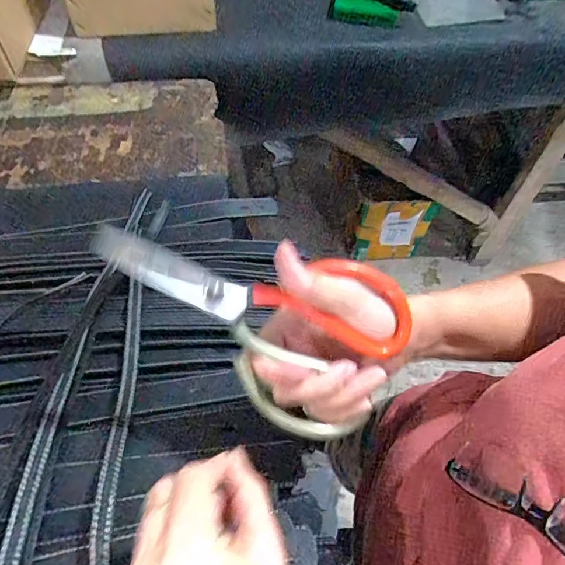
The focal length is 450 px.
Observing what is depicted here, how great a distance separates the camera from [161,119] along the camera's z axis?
72.8 cm

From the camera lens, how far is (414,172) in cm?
117.6

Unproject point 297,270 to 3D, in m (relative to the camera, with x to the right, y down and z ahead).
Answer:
(0.009, -0.007, 0.259)

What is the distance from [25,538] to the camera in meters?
0.287

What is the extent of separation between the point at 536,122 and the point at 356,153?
459mm

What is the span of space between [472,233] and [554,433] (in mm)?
1380

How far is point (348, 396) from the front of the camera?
281mm

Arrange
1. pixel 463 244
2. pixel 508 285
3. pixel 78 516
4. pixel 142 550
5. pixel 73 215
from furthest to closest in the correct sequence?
pixel 463 244
pixel 73 215
pixel 508 285
pixel 78 516
pixel 142 550

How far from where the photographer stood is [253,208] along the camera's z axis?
65.9 centimetres

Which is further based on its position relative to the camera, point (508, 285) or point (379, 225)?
point (379, 225)

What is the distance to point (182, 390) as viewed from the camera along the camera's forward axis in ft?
1.308

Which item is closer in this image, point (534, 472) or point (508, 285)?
point (534, 472)

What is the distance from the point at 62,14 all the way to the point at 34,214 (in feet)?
1.242

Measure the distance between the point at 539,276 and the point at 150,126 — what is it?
0.608m

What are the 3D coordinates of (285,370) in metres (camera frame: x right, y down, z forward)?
(0.002, 0.054, 0.276)

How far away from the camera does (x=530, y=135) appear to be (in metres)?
1.169

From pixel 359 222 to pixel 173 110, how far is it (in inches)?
30.82

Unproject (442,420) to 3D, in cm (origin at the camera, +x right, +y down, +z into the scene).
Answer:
(13.5, 11.6, 37.9)

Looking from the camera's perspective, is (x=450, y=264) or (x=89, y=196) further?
(x=450, y=264)

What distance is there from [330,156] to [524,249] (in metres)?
0.905

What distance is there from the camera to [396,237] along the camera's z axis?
4.806ft

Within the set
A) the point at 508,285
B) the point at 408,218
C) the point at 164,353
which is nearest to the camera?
the point at 508,285

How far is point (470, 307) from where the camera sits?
331mm
